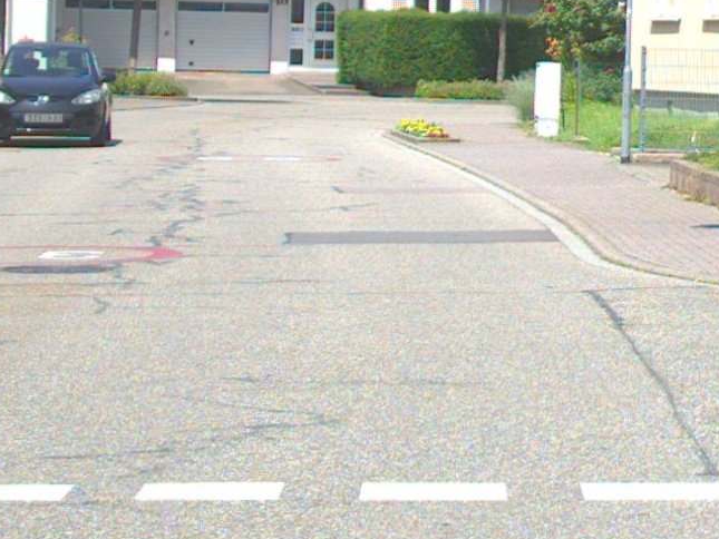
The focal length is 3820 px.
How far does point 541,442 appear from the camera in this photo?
1453 centimetres

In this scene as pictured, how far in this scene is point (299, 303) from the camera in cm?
2199

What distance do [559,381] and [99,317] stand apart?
179 inches

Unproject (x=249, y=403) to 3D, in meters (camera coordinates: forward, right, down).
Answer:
(16.02, -0.46, 0.55)

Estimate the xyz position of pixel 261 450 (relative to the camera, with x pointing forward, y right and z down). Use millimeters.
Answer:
(14274, -361, 669)

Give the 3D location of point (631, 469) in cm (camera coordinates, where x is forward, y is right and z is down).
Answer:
(1370, 98, 71)

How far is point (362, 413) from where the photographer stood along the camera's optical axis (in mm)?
15618

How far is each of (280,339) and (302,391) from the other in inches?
108

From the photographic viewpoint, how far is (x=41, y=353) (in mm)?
18581

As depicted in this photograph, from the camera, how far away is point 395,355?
726 inches

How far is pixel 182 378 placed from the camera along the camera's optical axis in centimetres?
1728

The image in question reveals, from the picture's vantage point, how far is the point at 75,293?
2291 cm

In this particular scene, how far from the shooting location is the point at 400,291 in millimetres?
22993

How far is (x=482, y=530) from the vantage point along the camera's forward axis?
11.9m
